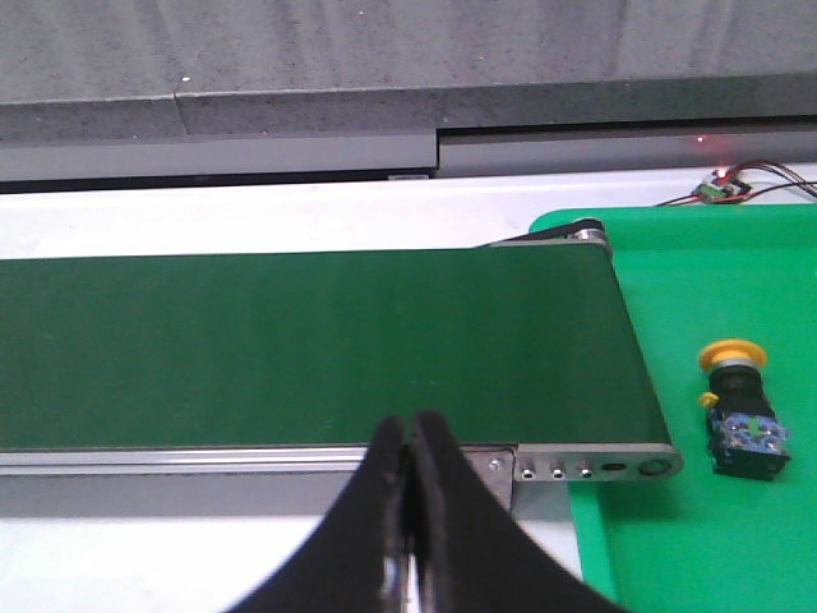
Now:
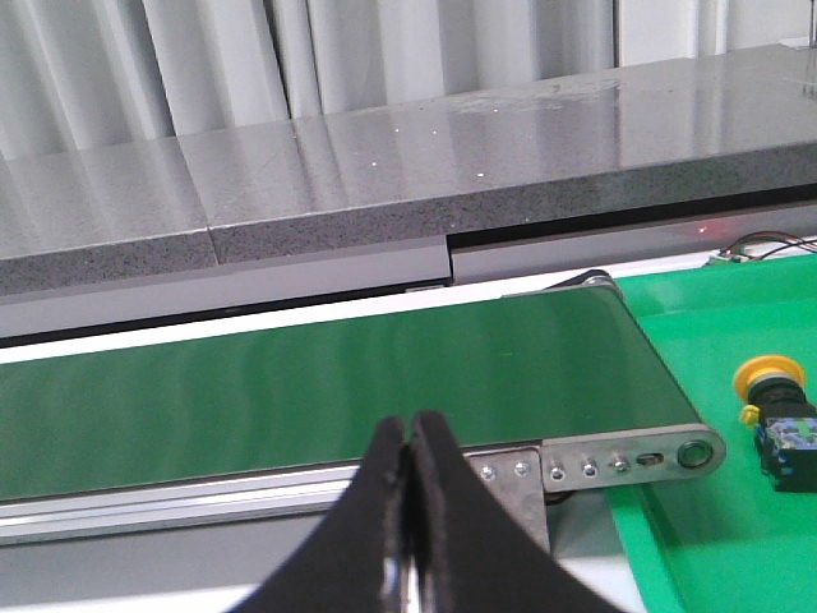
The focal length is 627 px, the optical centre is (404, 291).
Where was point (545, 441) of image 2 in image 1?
[521, 446]
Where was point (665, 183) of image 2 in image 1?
[678, 98]
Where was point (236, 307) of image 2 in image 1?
[207, 175]
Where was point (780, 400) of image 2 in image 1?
[739, 390]
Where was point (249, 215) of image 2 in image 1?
[221, 80]
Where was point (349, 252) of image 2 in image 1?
[331, 133]
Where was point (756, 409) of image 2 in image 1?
[715, 397]
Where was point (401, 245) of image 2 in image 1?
[388, 132]
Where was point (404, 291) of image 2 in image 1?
[385, 178]
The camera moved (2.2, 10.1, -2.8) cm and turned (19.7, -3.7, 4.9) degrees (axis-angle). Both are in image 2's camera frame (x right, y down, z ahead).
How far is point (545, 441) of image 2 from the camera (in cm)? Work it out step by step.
Same point in image 1: (521, 446)
Lens distortion: small
Without the rotation = (521, 446) rotated by (-19.7, 3.7, -4.9) degrees = (612, 697)
Parallax in y = 697 − 441 = 256 px
Pixels from centre = 697 − 291 = 406 px
Depth = (focal length × move down − pixels from centre × move ahead) ÷ parallax = (627 × 10.1 − 406 × (-2.8)) ÷ 256 = (6332.7 − (-1136.8)) ÷ 256 = 7469.5 ÷ 256 = 29.2 cm
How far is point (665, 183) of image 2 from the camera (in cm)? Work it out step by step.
Same point in image 1: (678, 98)
Lens distortion: small
Without the rotation = (678, 98) rotated by (-19.7, 3.7, -4.9) degrees = (704, 293)
Parallax in y = 293 − 183 = 110 px
Pixels from centre = 293 − 291 = 2 px
Depth = (focal length × move down − pixels from centre × move ahead) ÷ parallax = (627 × 10.1 − 2 × (-2.8)) ÷ 110 = (6332.7 − (-5.6)) ÷ 110 = 6338.3 ÷ 110 = 57.6 cm
